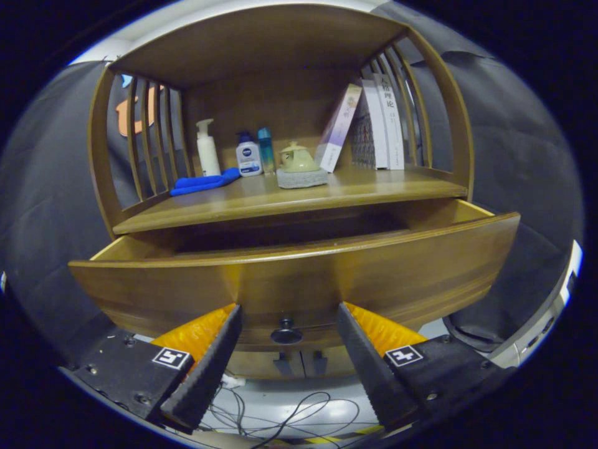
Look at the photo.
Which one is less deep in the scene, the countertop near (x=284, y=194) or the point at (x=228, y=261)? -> The point at (x=228, y=261), by the look of it.
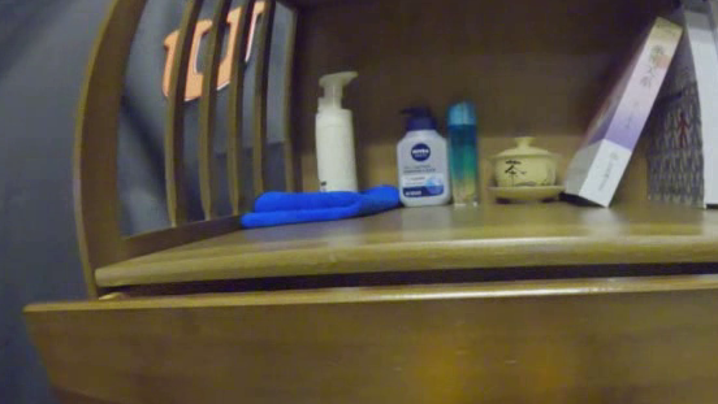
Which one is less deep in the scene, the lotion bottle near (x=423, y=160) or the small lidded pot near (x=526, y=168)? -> The small lidded pot, by the look of it.
